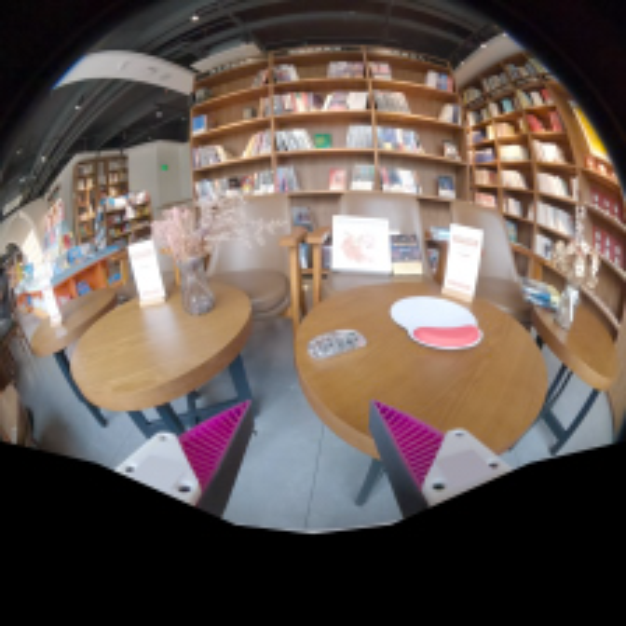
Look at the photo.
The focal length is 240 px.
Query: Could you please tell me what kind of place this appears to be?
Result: It looks like a bookshop or library with a seating area.
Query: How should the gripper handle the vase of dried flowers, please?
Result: Grip the vase gently around its body and keep it upright, taking care not to brush against the delicate dried stems.
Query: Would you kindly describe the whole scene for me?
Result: Several wooden tables with dark legs stand on a grey floor, with chairs behind them and tall shelves full of books along the walls. The tables hold upright white cards and vases of dried flowers, and one also has a white and pinkish-red mat and a small grey patterned item. Two gripper fingers with magenta ridged inner faces reach in from the bottom of the view.
Query: Which one is closer up, the upright white card at (146, 272) or the spot at pixel (510, 272)? Answer in JSON.
Result: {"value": "upright white card at (146, 272)"}
